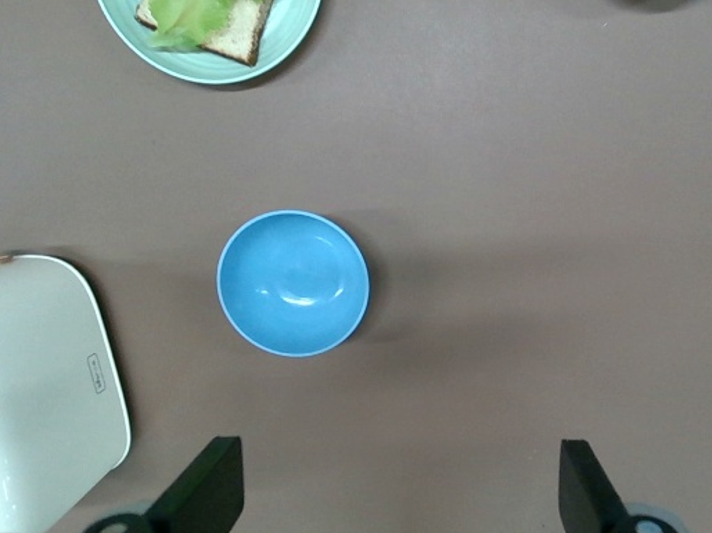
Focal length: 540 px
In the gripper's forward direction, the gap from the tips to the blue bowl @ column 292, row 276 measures 34.6 centimeters.
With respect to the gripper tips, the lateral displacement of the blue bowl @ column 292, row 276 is 12.8 centimeters to the left.
